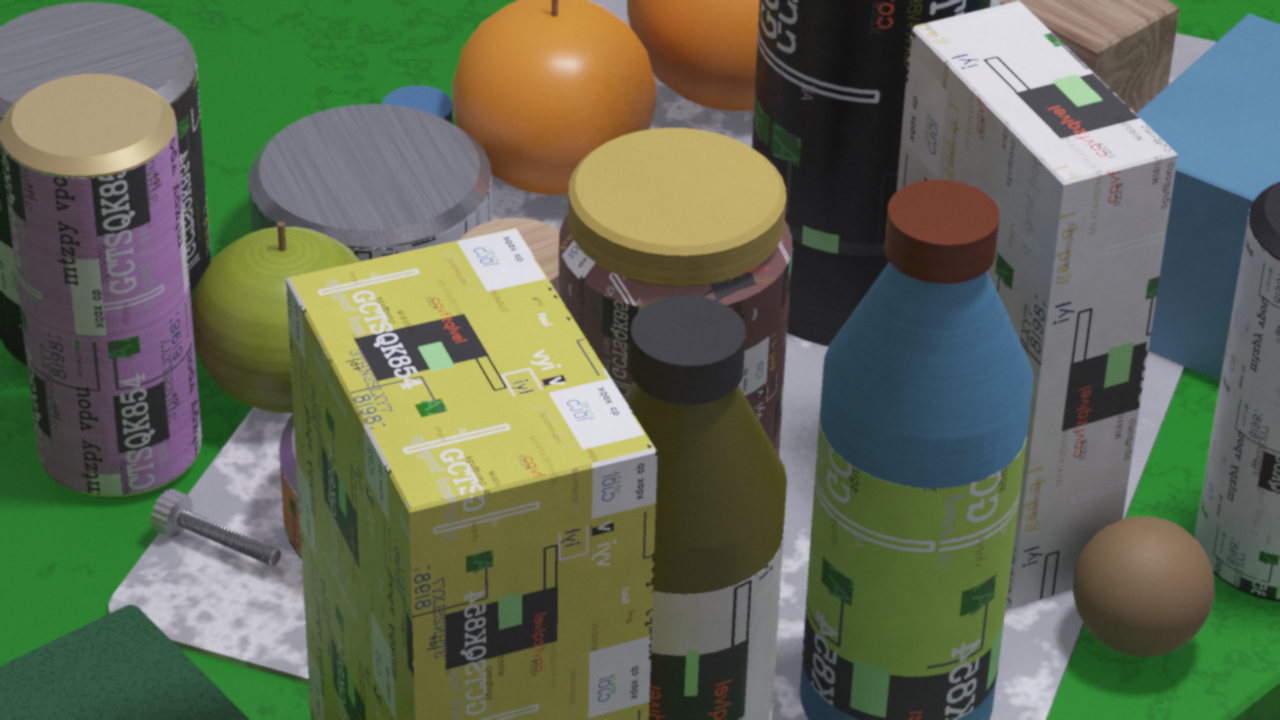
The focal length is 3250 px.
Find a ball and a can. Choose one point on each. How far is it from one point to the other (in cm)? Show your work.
Ball: pixel (1143, 586), depth ≈ 97.0 cm
Can: pixel (372, 179), depth ≈ 112.8 cm
Gap in the image plane ≈ 27.6 cm
Depth gap = 112.8 - 97.0 = 15.8 cm
Total distance = √(gap in the image plane² + depth gap²) = √(27.6² + 15.8²) = 31.8 cm
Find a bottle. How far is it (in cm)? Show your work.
Position in the image: (917, 475)
Edge pixels: (817, 444), (1023, 461)
Apparent size = √((1023 - 817)² + (461 - 444)²) = 207 px
Real size ≈ 5.8 cm
Distance = focal length · real size / apparent size = 3250 · 5.8 / 207 = 91.1 cm
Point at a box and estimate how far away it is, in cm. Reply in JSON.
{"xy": [1052, 255], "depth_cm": 93.0}
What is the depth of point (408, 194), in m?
1.12
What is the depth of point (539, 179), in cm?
115.6
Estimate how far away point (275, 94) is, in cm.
123.6
